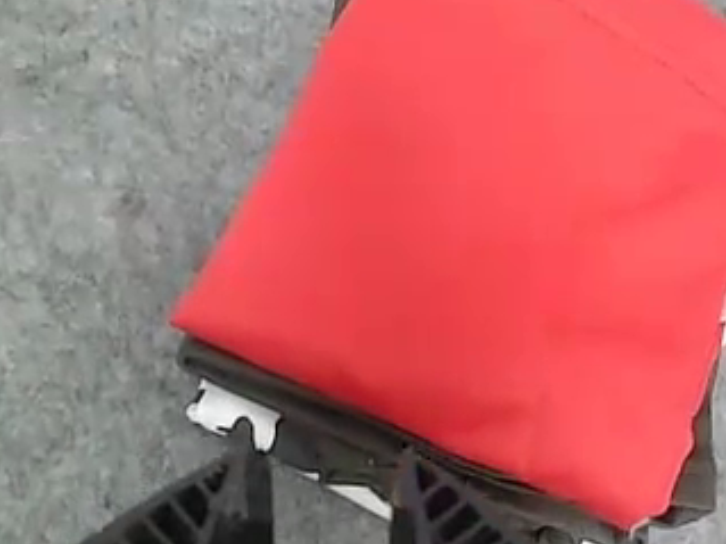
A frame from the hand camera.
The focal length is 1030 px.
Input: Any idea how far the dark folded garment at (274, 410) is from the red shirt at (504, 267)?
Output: 7.6 cm.
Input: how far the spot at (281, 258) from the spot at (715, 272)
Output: 12.8 cm.
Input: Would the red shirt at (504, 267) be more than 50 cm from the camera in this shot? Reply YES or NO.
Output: NO.
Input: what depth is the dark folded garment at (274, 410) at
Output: 29.1 cm.
